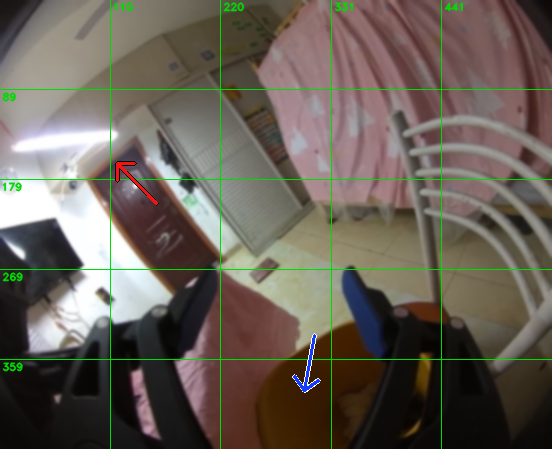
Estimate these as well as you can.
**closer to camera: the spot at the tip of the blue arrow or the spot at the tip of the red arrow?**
the spot at the tip of the blue arrow

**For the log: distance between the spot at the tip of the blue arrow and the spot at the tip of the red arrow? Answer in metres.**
3.01 metres

